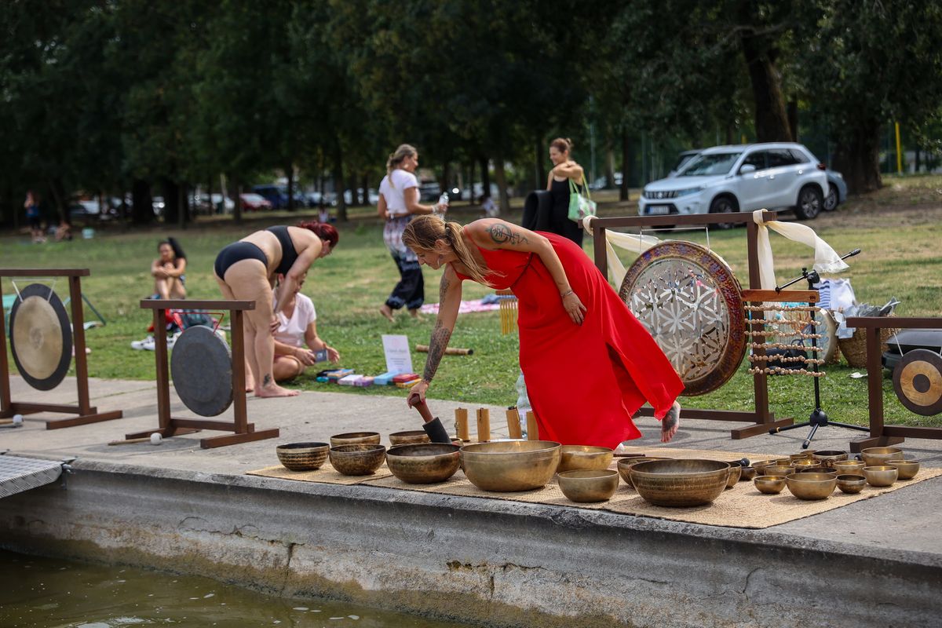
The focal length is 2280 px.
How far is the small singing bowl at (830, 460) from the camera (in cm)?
1103.8
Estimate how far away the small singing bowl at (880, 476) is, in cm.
1039.1
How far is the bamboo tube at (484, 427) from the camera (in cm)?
1301.1
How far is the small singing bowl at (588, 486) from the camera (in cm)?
1010.5
